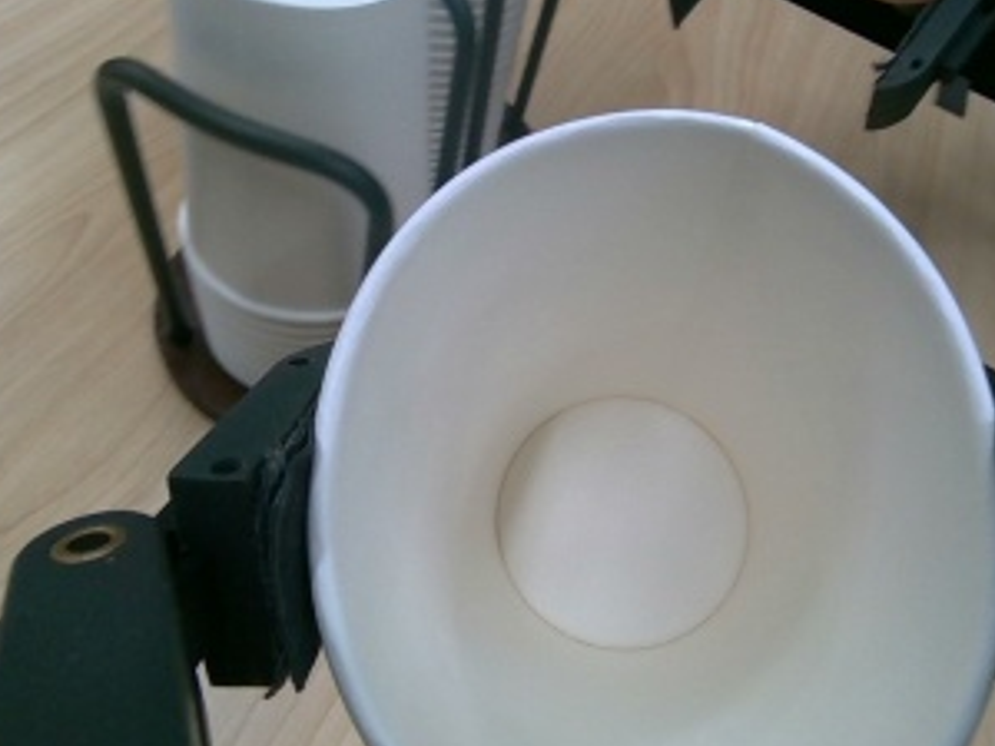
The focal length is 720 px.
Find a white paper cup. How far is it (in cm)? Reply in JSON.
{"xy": [661, 555], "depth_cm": 12.1}
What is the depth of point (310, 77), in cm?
14.9
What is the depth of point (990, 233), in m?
0.407
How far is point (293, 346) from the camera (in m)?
0.215
